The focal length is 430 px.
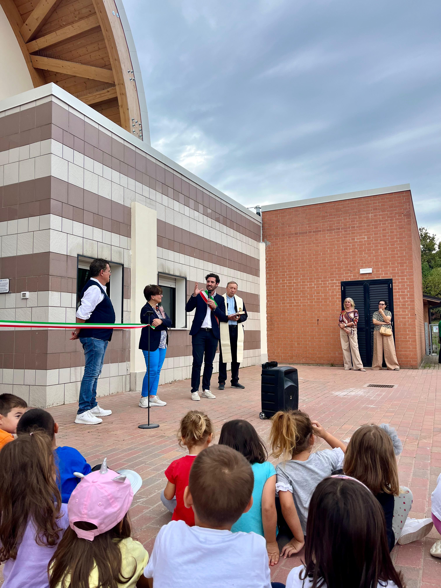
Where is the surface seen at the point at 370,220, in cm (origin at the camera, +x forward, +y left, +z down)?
(1320, -465, -229)

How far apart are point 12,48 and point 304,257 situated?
10.1m

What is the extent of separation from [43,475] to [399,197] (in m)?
13.2

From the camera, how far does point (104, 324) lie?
5.76 m

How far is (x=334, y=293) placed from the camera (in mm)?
13594

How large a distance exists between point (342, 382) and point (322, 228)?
19.5 feet

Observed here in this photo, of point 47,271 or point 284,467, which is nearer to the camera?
point 284,467

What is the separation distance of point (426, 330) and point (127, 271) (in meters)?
16.6

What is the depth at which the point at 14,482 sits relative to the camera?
5.56ft

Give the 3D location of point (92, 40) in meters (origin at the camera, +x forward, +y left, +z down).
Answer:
(11.33, 3.39, -6.73)

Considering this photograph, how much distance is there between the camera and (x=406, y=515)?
7.79 ft

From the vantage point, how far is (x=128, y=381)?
319 inches

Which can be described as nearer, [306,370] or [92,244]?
[92,244]

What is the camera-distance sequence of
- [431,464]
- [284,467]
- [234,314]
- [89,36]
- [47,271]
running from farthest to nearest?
[89,36], [234,314], [47,271], [431,464], [284,467]

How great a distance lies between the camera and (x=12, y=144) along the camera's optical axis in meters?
7.07

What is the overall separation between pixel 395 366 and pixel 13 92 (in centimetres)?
1264

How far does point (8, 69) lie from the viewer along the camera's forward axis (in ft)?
35.0

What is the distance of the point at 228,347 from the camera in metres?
8.79

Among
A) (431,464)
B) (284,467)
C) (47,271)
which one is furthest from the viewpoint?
(47,271)

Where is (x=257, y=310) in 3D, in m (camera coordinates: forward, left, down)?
(14.04, -1.21, 0.55)

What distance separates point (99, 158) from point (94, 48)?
5.62 meters

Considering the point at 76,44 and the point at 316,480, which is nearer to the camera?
the point at 316,480

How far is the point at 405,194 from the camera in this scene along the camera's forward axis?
12719mm
